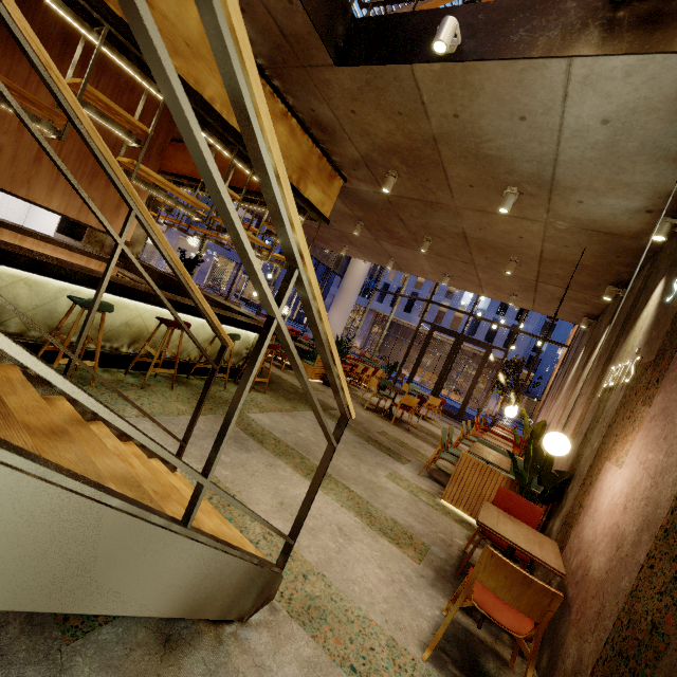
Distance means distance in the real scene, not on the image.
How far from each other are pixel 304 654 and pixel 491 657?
59.5 inches

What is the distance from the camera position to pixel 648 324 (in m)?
3.69

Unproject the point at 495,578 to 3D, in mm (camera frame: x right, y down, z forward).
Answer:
(987, 1505, 2127)

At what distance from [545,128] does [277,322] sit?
13.4ft

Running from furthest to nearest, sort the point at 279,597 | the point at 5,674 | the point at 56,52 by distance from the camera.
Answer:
the point at 56,52
the point at 279,597
the point at 5,674

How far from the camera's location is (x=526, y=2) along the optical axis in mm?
3088

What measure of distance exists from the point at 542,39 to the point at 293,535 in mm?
4463

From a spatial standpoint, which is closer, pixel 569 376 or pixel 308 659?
pixel 308 659

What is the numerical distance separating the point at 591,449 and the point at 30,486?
4630 millimetres

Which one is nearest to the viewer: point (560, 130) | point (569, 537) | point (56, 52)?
point (569, 537)

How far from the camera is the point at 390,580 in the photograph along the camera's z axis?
2.81 m

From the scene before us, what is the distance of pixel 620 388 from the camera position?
366 cm

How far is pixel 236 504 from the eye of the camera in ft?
4.78

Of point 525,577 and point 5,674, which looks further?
point 525,577

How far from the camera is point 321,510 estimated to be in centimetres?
338

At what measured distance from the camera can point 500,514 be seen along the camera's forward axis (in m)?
3.08

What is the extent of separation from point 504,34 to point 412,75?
936 millimetres

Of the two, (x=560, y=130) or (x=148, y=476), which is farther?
(x=560, y=130)

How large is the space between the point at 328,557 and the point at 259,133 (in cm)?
298

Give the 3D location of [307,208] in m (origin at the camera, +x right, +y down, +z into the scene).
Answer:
(-0.60, -2.50, 6.54)

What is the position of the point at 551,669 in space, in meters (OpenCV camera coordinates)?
(1.42, 2.21, 2.26)

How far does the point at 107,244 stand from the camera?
989 cm

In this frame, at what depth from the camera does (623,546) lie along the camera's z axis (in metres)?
2.05
